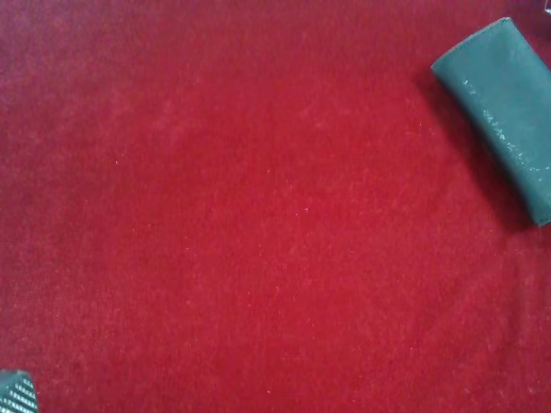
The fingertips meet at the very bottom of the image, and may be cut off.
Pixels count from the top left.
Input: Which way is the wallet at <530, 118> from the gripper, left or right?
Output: right
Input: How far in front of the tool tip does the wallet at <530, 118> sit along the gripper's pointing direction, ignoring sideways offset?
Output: ~0.345 metres
